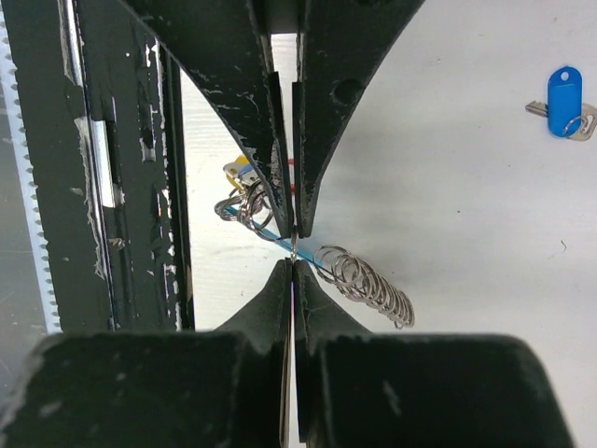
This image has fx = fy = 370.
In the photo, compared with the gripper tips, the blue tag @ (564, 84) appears higher.
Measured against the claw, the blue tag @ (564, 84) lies right.
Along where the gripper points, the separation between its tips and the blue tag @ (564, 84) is 158 millimetres.
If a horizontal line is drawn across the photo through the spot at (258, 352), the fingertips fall above it.
